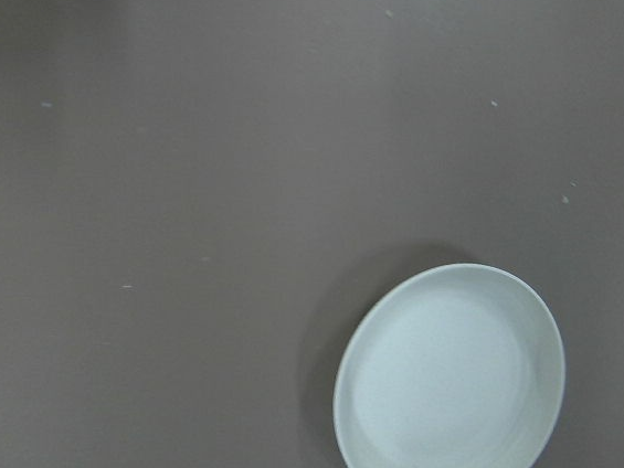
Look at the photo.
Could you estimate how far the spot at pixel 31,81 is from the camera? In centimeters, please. 33.7 cm
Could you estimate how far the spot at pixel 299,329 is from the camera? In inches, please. 15.6 in
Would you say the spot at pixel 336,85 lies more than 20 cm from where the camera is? Yep
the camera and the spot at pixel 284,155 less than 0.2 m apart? Nope
